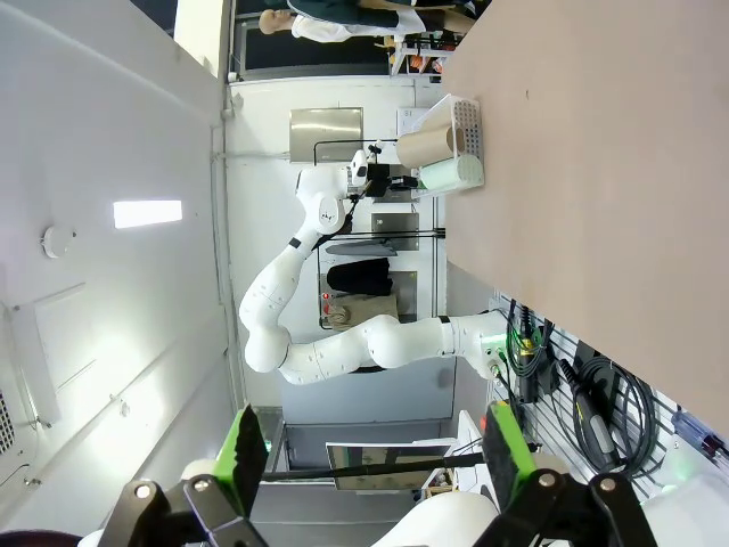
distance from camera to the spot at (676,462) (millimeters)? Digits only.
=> 423
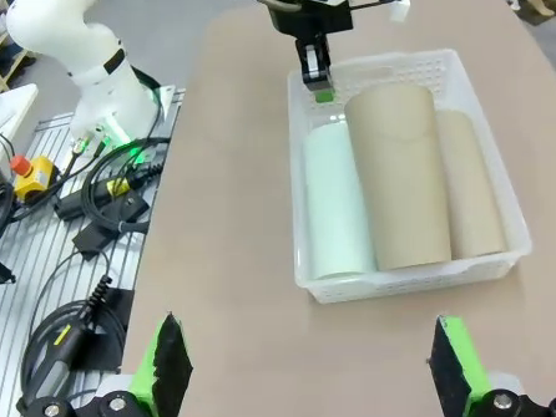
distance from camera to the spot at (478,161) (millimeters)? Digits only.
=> 412
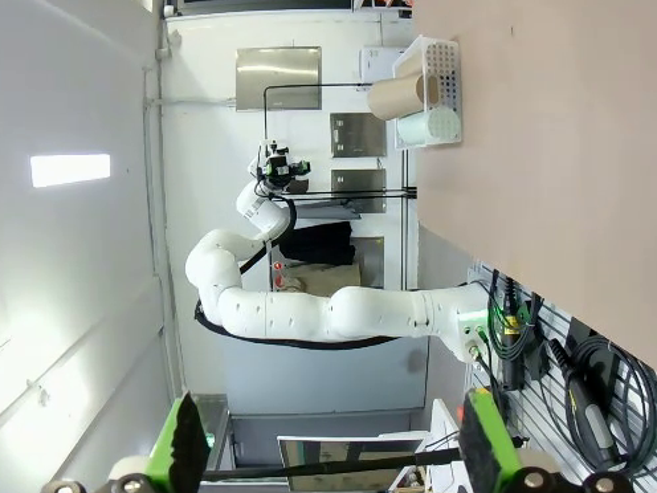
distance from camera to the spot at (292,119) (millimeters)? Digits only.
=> 4137
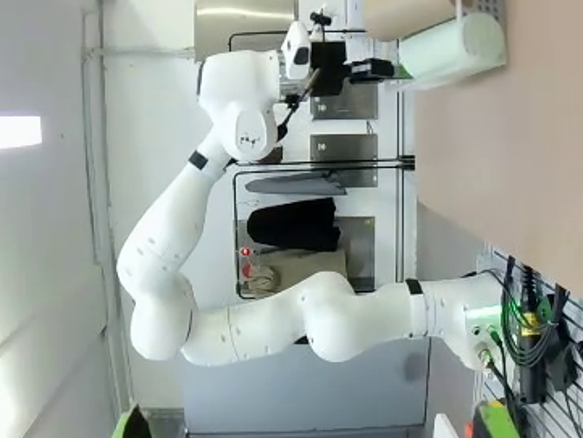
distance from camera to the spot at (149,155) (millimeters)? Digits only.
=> 4223
